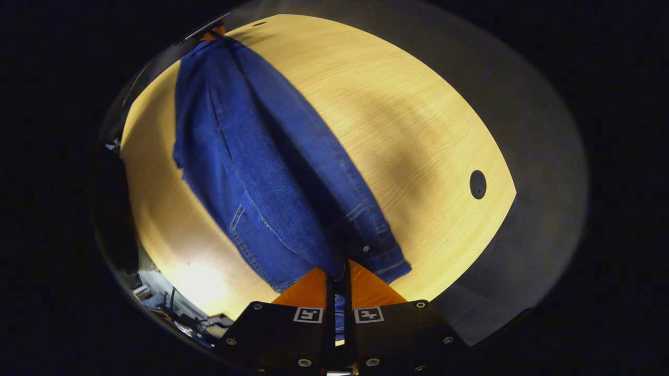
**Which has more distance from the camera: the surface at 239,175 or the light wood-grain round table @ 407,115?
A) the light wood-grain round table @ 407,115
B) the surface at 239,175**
A) the light wood-grain round table @ 407,115

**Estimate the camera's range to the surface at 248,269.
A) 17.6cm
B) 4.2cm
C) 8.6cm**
A) 17.6cm

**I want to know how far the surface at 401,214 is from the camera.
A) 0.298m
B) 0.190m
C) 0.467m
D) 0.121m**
B) 0.190m

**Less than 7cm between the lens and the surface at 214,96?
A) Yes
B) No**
B) No

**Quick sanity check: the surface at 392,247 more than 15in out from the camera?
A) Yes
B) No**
B) No

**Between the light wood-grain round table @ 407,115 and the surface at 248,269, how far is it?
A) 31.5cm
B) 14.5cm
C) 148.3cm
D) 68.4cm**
A) 31.5cm

